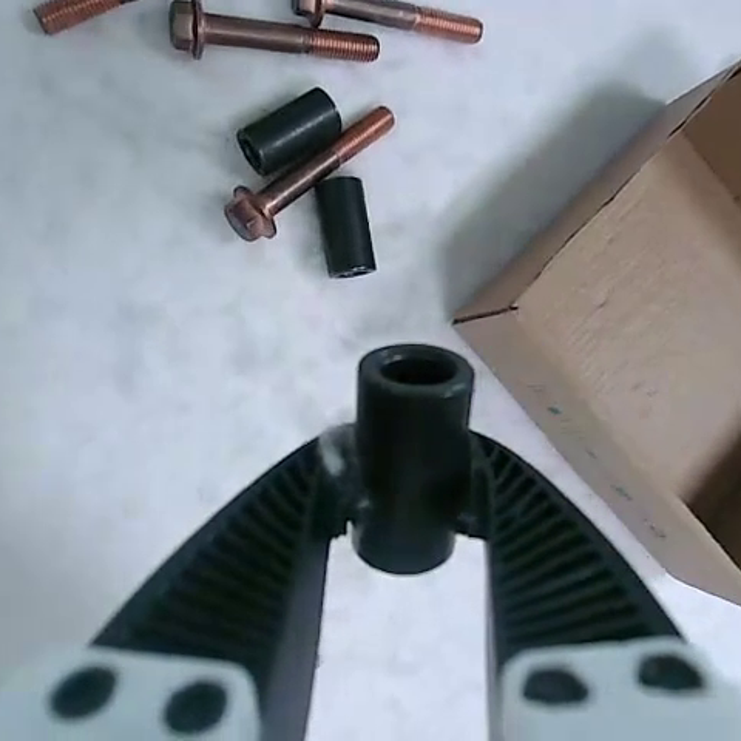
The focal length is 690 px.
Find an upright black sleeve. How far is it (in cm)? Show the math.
Position in the image: (414, 417)
Edge pixels: (409, 574), (417, 345)
Size in pixels = √((417 - 409)² + (574 - 345)²) = 229 px
True size ≈ 4.1 cm
Depth = focal length · true size / size in pixels = 690 · 4.1 / 229 = 12.4 cm
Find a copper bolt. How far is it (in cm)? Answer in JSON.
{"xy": [311, 167], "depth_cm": 24.3}
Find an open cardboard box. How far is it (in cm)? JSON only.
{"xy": [593, 414], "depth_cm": 23.1}
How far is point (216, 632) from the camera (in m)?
0.09
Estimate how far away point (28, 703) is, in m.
0.07
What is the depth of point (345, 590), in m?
0.24
